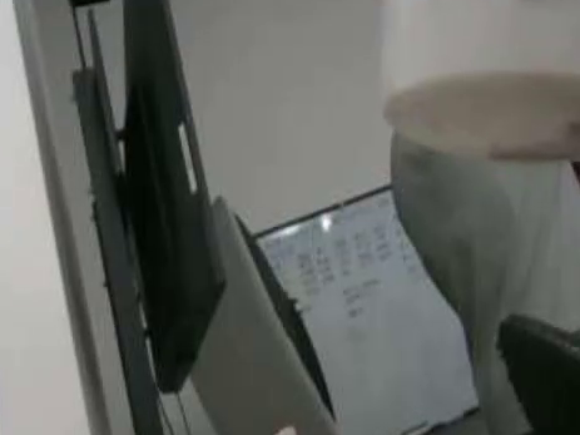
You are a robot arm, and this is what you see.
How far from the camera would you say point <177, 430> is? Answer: 3.08 meters.
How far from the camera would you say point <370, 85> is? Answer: 3.69 meters.
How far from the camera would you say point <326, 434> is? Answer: 1.92 meters.
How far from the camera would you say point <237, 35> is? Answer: 3.65 meters.
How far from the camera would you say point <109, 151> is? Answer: 1.06 meters.
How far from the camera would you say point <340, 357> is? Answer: 3.00 meters.
